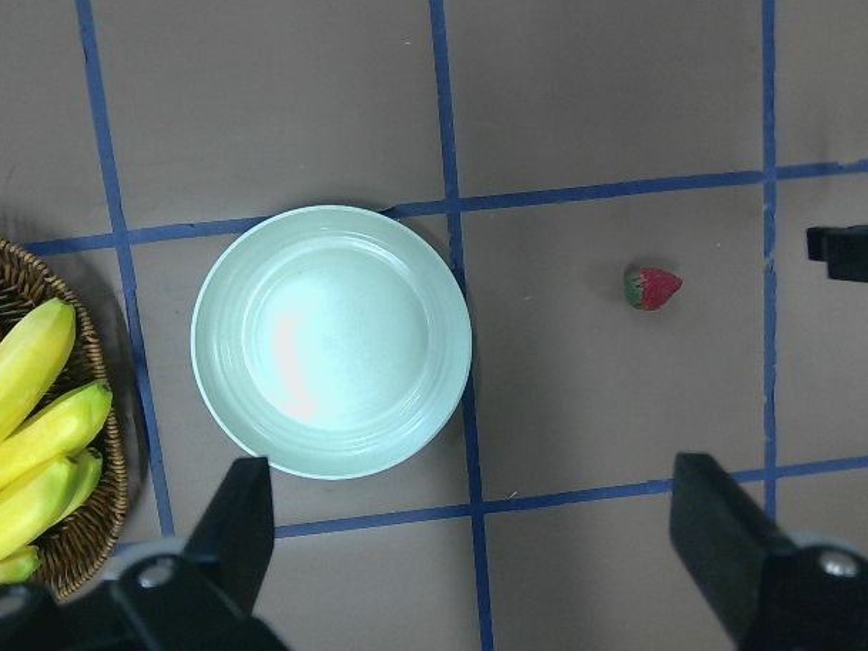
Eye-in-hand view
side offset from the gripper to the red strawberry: 14.3 centimeters right
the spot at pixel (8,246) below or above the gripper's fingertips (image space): Above
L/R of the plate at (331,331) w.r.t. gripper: Left
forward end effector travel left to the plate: 32.2 centimeters
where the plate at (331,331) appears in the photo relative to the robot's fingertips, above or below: Above
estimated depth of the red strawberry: 47.5 centimeters
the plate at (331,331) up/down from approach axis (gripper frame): 4.7 centimeters down
